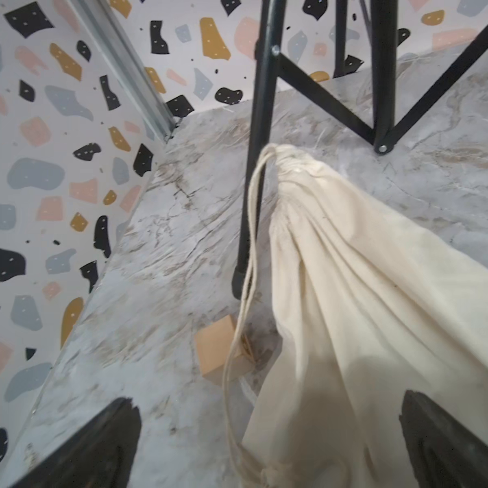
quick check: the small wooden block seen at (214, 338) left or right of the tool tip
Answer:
Left.
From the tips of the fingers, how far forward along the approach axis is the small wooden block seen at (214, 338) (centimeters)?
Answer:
About 8.2 cm.
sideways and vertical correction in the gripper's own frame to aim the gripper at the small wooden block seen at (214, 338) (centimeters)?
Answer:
Left: 3.9 cm / down: 4.6 cm.
